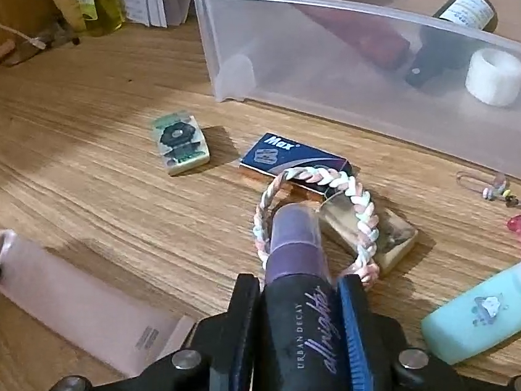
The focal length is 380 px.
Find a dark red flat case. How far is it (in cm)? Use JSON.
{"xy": [350, 25], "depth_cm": 16.6}
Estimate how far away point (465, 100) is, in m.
0.167
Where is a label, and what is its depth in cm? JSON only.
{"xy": [470, 8], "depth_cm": 22.5}
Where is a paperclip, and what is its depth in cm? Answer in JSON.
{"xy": [505, 187], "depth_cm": 17.9}
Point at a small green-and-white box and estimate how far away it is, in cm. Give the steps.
Location: (180, 142)
Opposite edges: (157, 150), (202, 133)
Apparent size = √((202 − 157)² + (150 − 133)²) = 48 px
Physical size ≈ 2.6 cm
Depth = focal length × physical size ÷ apparent size = 380 × 2.6 ÷ 48 = 20.6 cm
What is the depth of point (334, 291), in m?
0.111
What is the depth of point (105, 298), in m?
0.141
